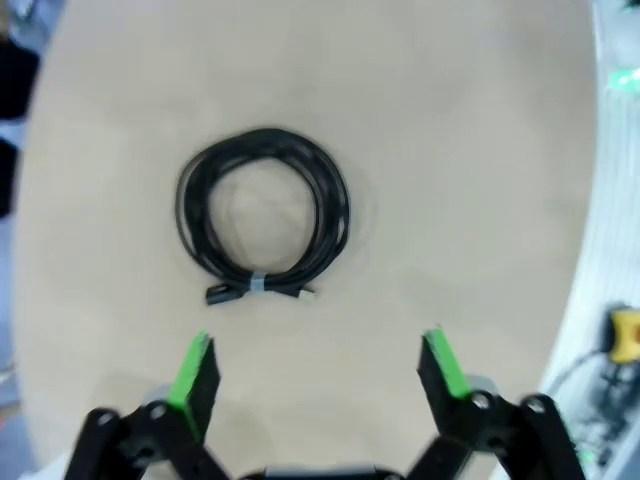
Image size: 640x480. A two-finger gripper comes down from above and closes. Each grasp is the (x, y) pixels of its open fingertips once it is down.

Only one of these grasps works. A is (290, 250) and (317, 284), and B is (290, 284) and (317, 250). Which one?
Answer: A

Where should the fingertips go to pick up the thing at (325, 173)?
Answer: [[282, 255], [294, 293]]

